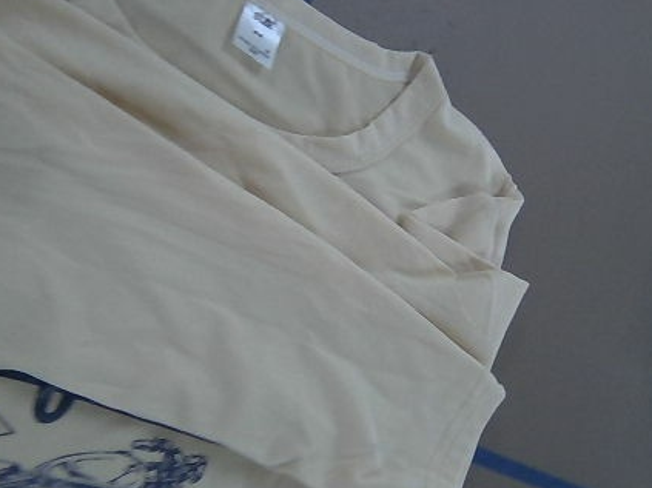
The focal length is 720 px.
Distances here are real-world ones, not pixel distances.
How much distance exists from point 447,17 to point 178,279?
20.1cm

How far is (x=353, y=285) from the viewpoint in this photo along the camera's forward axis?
342 mm

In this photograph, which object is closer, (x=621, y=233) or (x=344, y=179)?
(x=344, y=179)

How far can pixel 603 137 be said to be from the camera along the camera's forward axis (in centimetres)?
43.8

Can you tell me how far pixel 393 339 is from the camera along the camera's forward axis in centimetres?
34.6

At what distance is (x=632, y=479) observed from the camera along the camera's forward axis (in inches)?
17.56

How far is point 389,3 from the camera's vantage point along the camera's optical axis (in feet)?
1.19

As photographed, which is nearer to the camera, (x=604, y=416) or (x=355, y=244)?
(x=355, y=244)

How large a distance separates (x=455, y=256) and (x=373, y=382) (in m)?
0.08

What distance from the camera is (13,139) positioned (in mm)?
275

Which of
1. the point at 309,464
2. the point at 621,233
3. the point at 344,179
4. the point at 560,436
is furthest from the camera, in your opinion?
the point at 621,233

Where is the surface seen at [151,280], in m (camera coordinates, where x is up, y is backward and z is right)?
(-0.015, -0.299, -0.071)

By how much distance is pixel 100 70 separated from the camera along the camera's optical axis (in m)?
0.29

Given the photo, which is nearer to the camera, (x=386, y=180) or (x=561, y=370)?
(x=386, y=180)

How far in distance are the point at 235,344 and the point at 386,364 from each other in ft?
0.25

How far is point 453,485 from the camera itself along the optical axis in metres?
0.34

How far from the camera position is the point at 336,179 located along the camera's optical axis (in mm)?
340

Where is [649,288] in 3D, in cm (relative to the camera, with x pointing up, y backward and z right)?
(-2.9, -45.7, 21.2)

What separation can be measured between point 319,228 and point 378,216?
30 millimetres

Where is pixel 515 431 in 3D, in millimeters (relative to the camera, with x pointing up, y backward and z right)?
(-107, -400, 108)

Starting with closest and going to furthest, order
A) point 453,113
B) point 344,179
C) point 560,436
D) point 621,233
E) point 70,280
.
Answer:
1. point 70,280
2. point 344,179
3. point 453,113
4. point 560,436
5. point 621,233

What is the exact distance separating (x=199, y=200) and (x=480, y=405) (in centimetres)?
17.1

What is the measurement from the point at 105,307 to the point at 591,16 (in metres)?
0.33
